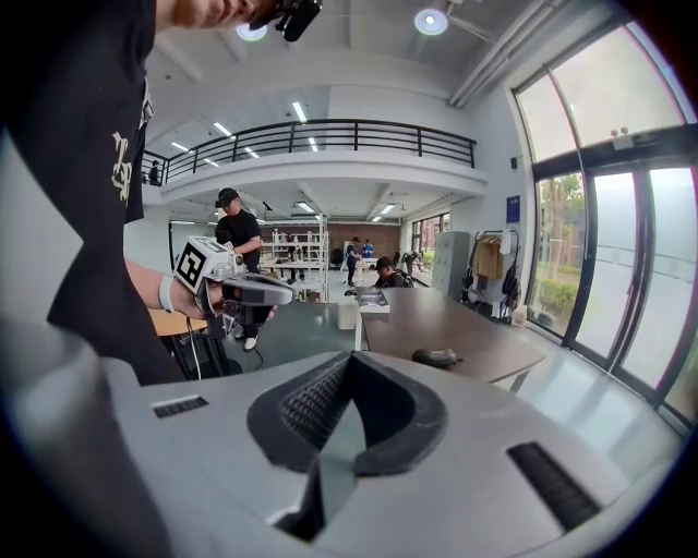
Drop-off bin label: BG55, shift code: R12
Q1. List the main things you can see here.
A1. Gripper jaws, tables, several people, a balcony with a dark railing, ceiling lights, glass doors, a coat rack and a grey locker.

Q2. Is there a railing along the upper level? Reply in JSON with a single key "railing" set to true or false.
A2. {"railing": true}

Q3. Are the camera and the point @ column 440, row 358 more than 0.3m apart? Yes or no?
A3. Yes.

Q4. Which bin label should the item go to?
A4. Bin BG55

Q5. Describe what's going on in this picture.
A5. A fisheye view past gripper jaws shows a bright, high-ceilinged workspace with people in dark clothes around tables, one close to the camera holding a device with a black-and-white marker cube.

